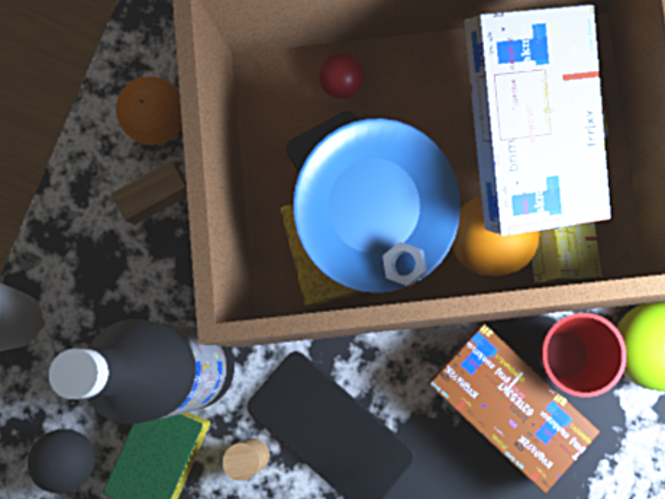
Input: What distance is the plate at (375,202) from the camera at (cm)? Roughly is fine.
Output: Around 76 cm.
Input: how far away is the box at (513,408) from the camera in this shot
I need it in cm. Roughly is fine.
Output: Around 75 cm.
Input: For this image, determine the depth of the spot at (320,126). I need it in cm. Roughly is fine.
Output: Around 83 cm.
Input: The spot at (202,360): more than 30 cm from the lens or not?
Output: Yep.
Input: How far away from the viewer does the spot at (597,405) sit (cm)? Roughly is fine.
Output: Around 82 cm.
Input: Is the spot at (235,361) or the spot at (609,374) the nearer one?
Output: The spot at (609,374).
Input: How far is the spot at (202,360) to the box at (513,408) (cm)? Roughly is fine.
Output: Around 26 cm.
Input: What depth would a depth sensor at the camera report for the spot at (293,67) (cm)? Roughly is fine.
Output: Around 88 cm.
